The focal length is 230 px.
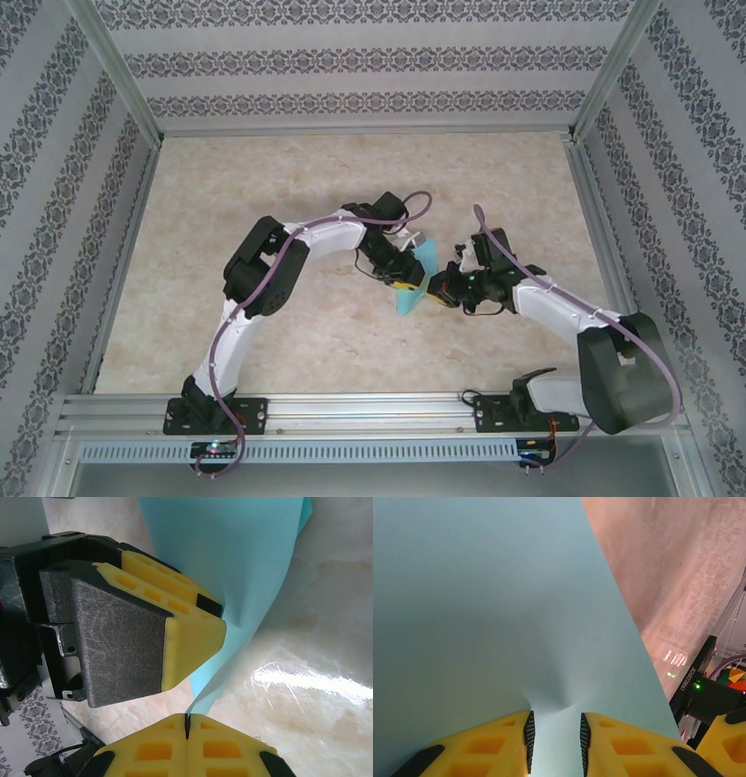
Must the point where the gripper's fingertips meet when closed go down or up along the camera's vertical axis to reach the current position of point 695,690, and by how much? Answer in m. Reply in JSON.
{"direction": "down", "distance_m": 0.040}

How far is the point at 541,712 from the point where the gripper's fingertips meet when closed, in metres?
0.008

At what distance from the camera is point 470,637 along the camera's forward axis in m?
0.06

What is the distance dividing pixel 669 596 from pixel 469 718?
157mm

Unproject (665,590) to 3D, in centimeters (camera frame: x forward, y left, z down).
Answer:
(15.8, -7.6, -3.3)

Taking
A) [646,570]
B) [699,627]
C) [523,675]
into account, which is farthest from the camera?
[699,627]

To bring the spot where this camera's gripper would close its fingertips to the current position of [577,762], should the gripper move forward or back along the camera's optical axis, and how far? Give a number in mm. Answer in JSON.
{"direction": "forward", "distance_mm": 38}

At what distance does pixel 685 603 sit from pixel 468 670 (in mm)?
200

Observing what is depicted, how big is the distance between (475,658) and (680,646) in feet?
0.78

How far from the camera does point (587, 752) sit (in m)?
0.09

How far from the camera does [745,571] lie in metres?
0.39

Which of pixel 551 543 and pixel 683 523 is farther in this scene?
pixel 683 523

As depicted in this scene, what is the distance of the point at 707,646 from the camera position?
1.175ft

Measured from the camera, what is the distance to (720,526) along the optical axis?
0.20 meters

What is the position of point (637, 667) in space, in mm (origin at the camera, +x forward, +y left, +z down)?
(153, -55, 19)

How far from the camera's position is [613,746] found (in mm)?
65

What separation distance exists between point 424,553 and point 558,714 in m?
0.08

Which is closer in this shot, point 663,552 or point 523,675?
point 523,675

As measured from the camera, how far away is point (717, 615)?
34.9 centimetres

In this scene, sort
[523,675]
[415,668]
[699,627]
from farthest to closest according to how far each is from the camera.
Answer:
[699,627] > [523,675] > [415,668]

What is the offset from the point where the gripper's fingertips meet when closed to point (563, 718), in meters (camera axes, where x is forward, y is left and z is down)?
(0.014, -0.003, 0.003)

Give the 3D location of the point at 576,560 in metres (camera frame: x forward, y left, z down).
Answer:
(0.082, -0.008, -0.028)

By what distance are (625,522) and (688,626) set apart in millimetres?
187

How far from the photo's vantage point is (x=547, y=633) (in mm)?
83

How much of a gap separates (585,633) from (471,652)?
0.172 feet

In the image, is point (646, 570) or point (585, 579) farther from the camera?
point (646, 570)

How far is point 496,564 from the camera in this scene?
0.198ft
